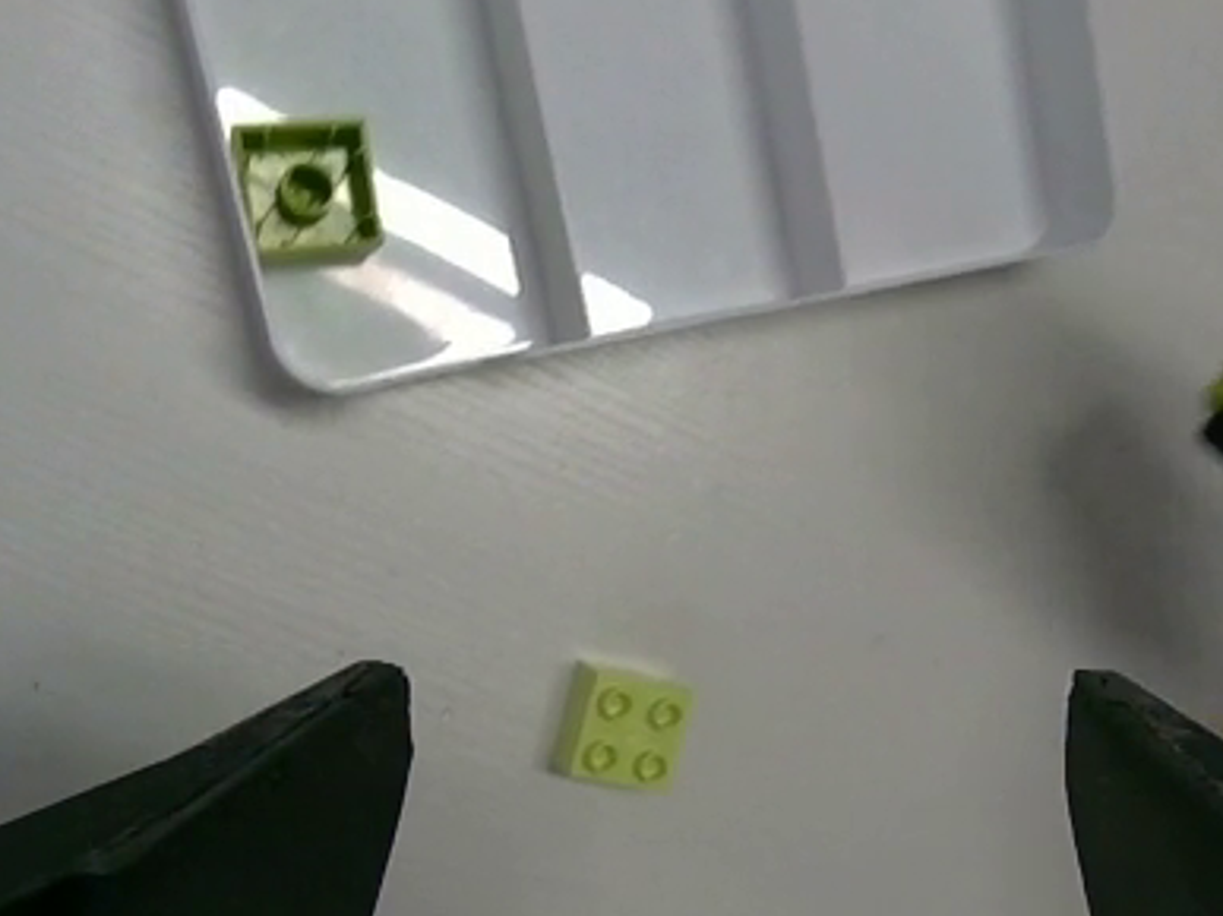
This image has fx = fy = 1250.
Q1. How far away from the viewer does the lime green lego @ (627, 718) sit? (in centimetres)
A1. 36.5 centimetres

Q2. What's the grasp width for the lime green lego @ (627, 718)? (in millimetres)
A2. 35 millimetres

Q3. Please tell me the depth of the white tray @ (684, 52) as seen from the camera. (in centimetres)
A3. 36.9 centimetres

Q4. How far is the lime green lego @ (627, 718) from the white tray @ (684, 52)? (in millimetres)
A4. 199 millimetres

